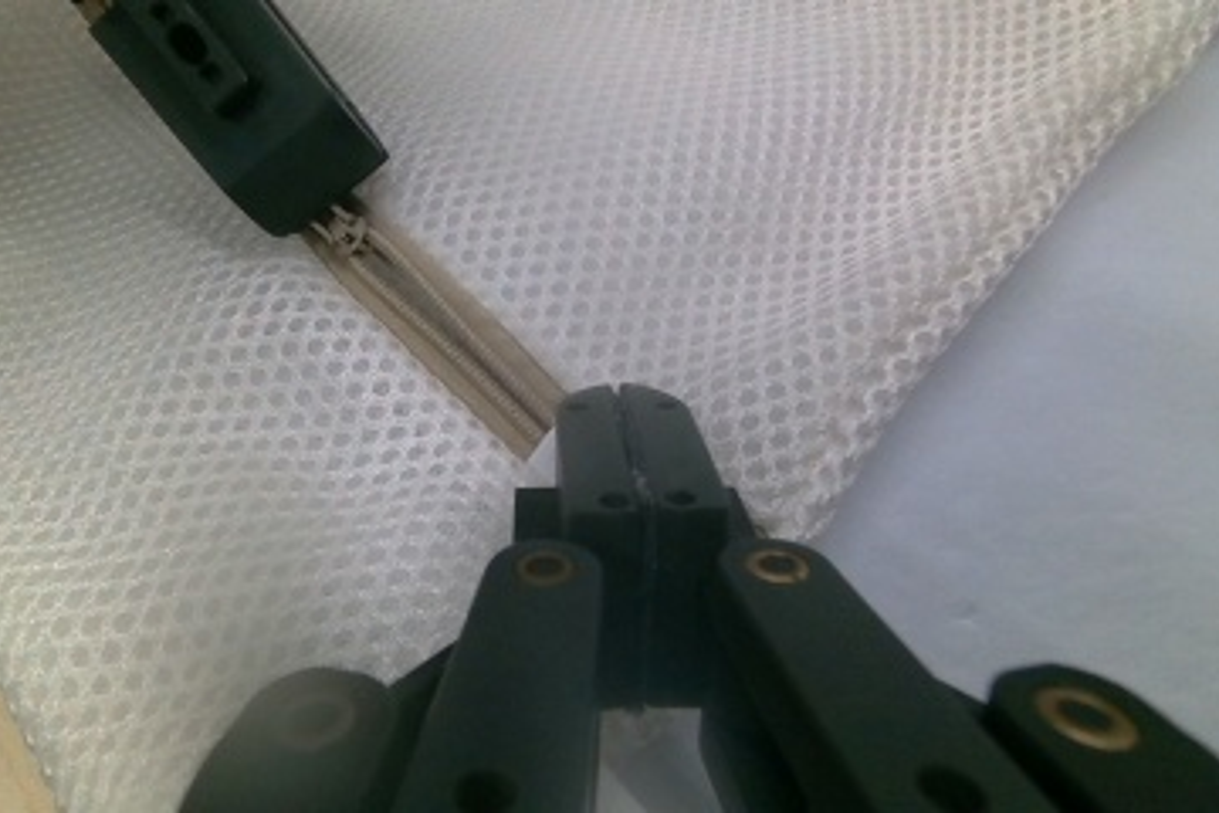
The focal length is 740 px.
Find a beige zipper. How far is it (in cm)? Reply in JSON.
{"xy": [391, 276], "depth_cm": 11.5}
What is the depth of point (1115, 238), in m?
0.131
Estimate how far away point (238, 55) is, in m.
0.114
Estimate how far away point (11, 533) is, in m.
0.096
